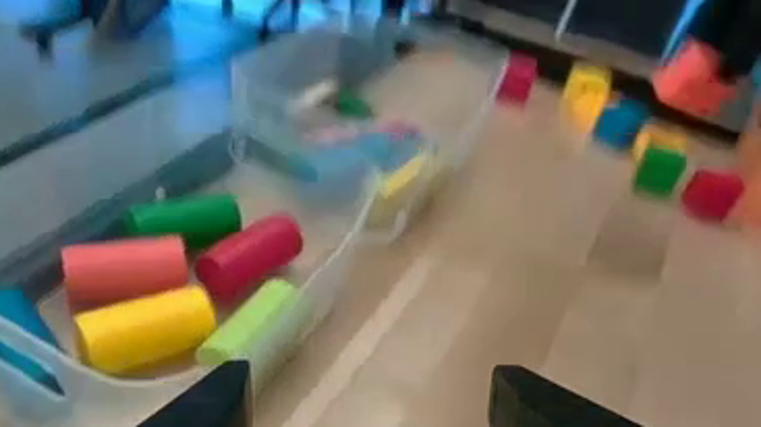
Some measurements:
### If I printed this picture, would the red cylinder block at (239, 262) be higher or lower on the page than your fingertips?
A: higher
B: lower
A: higher

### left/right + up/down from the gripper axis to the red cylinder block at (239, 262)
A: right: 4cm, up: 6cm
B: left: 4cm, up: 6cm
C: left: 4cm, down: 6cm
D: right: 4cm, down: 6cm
C: left: 4cm, down: 6cm

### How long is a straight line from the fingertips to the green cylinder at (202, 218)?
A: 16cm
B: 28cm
B: 28cm

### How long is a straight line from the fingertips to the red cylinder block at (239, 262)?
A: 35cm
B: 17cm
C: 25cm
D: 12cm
C: 25cm

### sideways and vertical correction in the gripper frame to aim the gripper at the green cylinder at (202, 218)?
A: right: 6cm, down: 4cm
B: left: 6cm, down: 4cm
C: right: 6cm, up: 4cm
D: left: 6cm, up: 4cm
B: left: 6cm, down: 4cm

